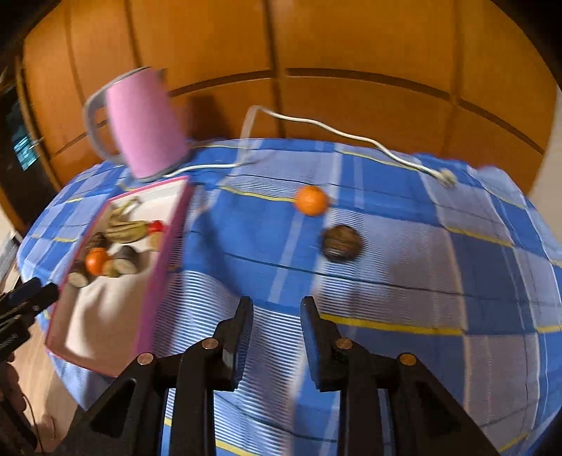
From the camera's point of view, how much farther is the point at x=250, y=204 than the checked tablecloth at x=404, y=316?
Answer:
That's about 0.119 meters.
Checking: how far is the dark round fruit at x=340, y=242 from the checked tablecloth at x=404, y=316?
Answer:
Around 0.099 meters, point to point.
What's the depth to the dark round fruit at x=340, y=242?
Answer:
0.213 meters from the camera.
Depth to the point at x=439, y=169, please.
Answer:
0.330 meters or so.
